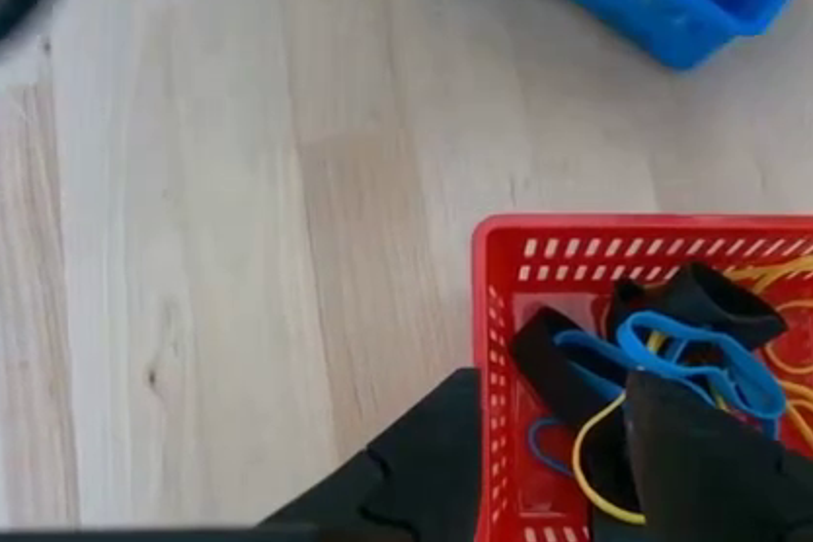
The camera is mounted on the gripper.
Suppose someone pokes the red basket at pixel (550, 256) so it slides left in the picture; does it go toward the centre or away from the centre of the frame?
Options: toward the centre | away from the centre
toward the centre
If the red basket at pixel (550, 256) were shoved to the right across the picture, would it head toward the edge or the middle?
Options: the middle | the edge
the edge
